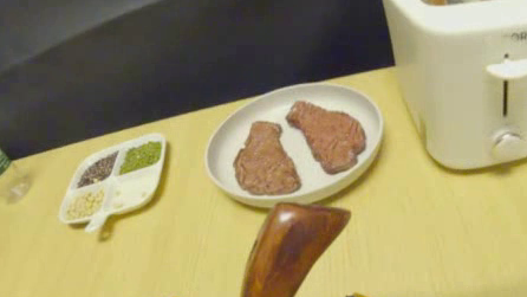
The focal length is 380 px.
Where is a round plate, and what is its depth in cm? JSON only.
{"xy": [268, 109], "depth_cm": 47.9}
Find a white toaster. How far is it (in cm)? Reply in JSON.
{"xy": [473, 50], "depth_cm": 22.8}
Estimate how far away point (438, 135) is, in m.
0.299
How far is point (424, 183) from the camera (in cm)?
32.1
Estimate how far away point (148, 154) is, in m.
0.508
